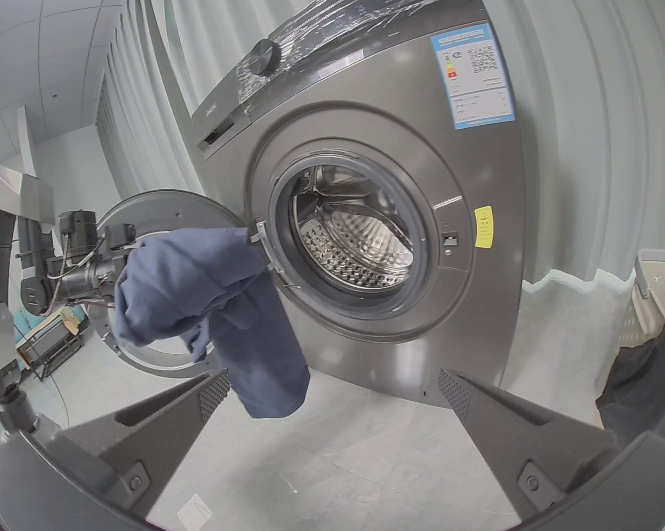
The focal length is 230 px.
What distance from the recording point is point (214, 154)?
17.40 inches

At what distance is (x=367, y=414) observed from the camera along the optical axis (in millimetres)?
548

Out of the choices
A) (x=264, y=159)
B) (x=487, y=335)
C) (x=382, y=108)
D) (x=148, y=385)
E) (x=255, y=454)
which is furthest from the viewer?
(x=148, y=385)

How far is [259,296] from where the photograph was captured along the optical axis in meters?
0.258

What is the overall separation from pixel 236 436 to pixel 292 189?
28.42 inches

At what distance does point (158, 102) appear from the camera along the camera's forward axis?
3.427 feet

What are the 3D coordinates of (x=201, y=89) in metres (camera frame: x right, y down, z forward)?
(-0.743, -0.997, 0.958)

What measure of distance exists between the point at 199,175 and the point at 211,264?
1.377 meters

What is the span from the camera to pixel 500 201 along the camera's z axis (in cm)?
22.3

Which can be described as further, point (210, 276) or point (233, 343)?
point (233, 343)

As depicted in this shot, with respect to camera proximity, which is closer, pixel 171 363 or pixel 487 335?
pixel 487 335

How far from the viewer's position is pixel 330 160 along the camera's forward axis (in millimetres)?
315

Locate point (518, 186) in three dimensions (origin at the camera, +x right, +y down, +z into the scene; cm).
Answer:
(21.0, -8.7, 20.3)

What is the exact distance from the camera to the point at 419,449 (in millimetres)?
420

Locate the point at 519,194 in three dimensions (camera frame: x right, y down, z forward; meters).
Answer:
(0.213, -0.079, 0.207)

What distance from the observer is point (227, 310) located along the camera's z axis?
9.06 inches

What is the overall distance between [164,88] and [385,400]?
1922mm

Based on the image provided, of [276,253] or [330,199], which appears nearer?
[276,253]

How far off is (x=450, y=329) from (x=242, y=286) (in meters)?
0.331

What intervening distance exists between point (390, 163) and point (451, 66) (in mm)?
141

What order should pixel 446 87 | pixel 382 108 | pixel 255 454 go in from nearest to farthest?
pixel 446 87
pixel 382 108
pixel 255 454

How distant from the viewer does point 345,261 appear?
63.3cm

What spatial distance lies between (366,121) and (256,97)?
0.646ft
